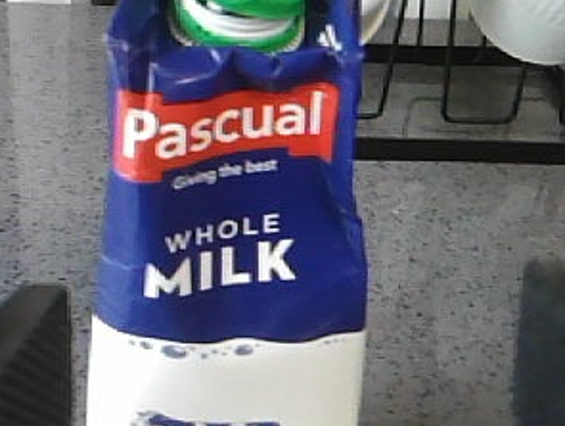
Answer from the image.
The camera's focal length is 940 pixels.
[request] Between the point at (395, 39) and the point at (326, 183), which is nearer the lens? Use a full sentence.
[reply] Out of the point at (326, 183) and the point at (395, 39), closest to the camera is the point at (326, 183).
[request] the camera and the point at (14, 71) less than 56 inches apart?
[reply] Yes.
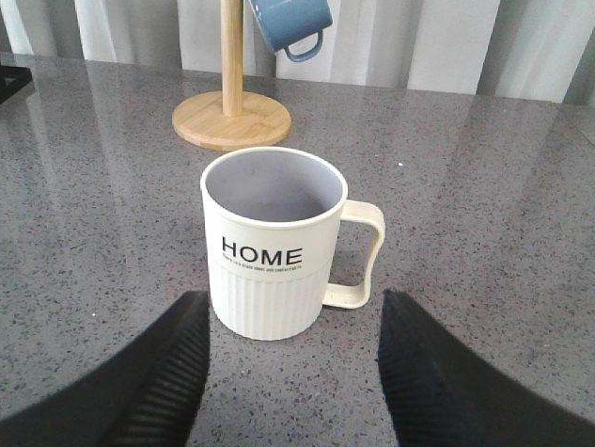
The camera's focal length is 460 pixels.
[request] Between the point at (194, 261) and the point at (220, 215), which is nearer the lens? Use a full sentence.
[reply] Out of the point at (220, 215) and the point at (194, 261), closest to the camera is the point at (220, 215).
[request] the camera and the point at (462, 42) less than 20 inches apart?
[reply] No.
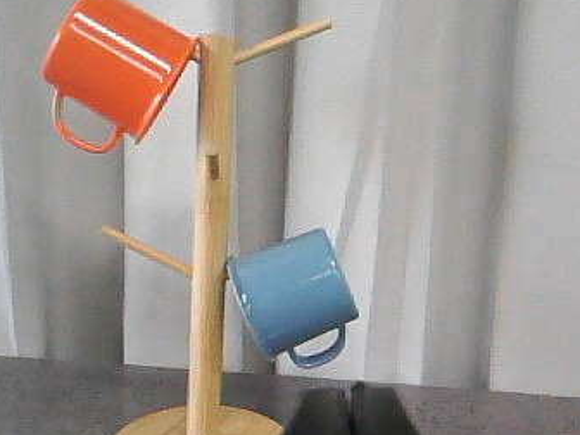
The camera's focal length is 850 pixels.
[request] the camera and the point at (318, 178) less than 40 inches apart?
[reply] Yes.
